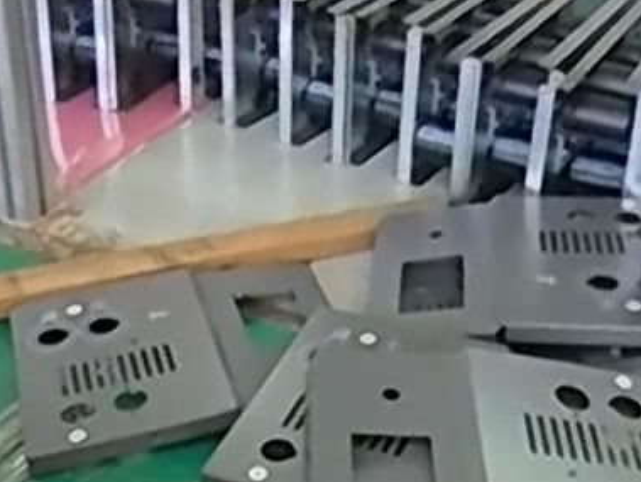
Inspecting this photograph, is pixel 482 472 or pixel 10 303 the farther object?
pixel 10 303

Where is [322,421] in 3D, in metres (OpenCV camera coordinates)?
(0.001, 0.108, 0.747)

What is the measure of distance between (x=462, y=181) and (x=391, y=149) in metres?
0.131

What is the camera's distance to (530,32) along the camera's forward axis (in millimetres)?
1063

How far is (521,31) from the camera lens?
1.063 metres

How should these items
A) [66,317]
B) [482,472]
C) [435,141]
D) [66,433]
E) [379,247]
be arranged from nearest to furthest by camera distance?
1. [482,472]
2. [66,433]
3. [66,317]
4. [379,247]
5. [435,141]

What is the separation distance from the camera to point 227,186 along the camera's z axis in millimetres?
1249

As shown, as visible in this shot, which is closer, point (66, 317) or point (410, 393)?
point (410, 393)

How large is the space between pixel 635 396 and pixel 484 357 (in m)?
0.096

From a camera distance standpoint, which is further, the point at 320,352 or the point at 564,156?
the point at 564,156

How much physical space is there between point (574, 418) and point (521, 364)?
0.166ft

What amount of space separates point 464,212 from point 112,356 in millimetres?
312

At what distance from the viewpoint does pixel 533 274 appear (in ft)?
3.000

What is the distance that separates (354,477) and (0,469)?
0.227 metres

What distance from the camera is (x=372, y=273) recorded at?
95.2 centimetres

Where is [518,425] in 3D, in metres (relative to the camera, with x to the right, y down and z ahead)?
(0.115, 0.108, 0.734)

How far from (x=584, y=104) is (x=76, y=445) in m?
0.485

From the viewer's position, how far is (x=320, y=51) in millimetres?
1145

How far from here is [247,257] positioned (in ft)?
3.197

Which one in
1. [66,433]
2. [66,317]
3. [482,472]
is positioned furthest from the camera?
[66,317]

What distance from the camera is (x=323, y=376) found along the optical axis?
0.783m

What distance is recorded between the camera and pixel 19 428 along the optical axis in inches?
31.28

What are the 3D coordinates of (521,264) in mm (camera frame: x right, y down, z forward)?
(149, 17, 926)
